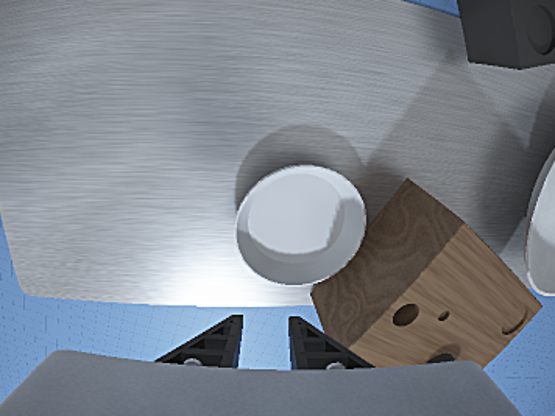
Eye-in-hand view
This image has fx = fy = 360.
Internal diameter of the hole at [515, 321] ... 3cm
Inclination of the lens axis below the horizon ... 65°
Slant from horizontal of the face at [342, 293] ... 90°
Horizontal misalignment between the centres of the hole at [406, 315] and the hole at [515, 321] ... 11cm
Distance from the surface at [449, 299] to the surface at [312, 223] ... 10cm
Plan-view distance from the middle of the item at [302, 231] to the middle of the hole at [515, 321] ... 17cm
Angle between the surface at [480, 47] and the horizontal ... 90°
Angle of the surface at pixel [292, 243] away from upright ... 90°
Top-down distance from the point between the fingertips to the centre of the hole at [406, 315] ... 9cm
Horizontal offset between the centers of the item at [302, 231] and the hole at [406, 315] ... 6cm
